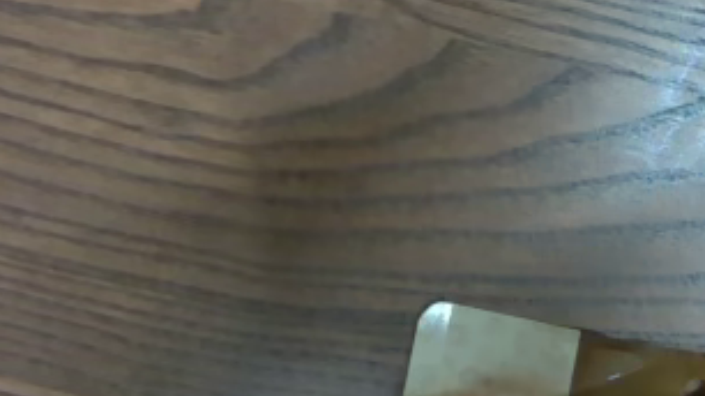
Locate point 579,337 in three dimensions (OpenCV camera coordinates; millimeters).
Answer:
(61, 37, 193)

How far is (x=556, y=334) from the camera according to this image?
194 mm

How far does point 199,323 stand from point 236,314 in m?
0.01

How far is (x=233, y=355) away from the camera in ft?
0.72

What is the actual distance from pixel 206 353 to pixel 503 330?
0.09 metres

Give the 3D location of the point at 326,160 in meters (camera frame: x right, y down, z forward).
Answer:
(-0.006, -0.010, 0.204)

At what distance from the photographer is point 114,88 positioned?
8.49 inches

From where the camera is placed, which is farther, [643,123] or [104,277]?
[104,277]

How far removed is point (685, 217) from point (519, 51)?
0.06 m

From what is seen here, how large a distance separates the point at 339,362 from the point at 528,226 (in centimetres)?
6.5

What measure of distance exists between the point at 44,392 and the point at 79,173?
66 mm

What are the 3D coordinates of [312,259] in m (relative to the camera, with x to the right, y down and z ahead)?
(-0.010, 0.017, 0.209)

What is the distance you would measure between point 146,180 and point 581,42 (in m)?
0.12

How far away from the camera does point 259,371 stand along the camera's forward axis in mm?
217

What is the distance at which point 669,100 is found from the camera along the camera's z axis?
0.18 meters

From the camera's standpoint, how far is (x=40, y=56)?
0.719 feet

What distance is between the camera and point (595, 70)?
185mm

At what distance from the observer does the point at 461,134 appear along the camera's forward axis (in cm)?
19.5

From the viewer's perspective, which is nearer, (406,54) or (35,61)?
(406,54)

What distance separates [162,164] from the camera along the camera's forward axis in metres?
0.21
